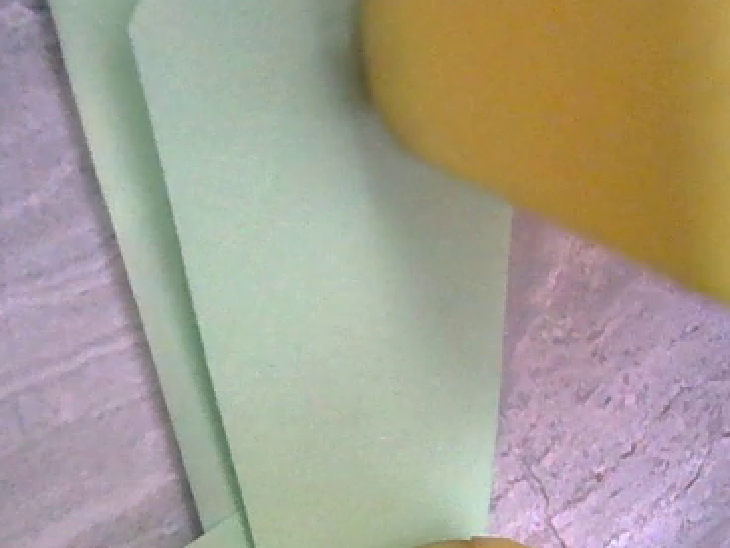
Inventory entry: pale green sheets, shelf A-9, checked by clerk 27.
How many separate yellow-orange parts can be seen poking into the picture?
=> There are two yellow-orange parts in view.
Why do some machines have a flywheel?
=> A flywheel stores rotational energy and helps keep the machine's speed steady.
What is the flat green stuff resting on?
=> A greyish-purple, stone-look surface
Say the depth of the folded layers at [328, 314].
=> 3.2 inches.
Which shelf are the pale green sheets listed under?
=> Shelf A-9
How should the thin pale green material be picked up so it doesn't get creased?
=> Gently, by an edge
